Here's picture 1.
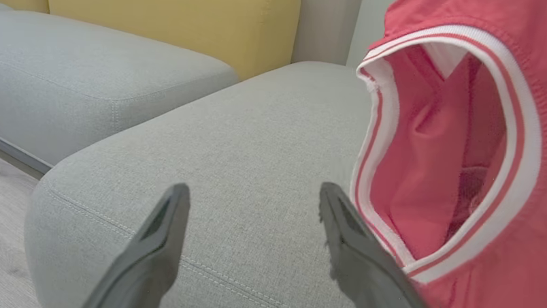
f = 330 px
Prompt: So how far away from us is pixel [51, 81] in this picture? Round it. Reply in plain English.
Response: Around 0.77 meters.

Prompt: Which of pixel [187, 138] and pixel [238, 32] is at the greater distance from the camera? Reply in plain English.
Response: I think pixel [238, 32].

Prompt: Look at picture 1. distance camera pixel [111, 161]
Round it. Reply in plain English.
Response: Estimated at 0.46 meters.

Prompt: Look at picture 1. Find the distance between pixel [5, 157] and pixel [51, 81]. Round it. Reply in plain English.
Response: Approximately 0.44 meters.

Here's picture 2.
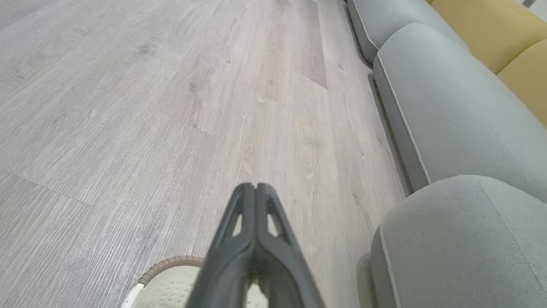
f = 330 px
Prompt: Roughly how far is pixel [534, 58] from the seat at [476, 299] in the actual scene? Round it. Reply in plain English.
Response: The distance is about 1.60 meters.

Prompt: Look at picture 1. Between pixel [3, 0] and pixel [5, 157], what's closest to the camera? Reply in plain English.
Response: Pixel [5, 157].

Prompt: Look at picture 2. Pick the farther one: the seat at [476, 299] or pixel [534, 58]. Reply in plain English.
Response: Pixel [534, 58] lies farther out.

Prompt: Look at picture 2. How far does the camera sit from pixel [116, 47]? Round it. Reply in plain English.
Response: Somewhere near 0.86 meters.

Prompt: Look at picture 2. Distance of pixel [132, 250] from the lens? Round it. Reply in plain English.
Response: Roughly 0.54 meters.

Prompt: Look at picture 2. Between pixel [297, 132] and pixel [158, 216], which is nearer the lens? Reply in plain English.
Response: Pretty sure it's pixel [158, 216].

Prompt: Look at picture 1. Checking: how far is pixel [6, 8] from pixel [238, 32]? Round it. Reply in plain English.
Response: They're about 1.17 meters apart.

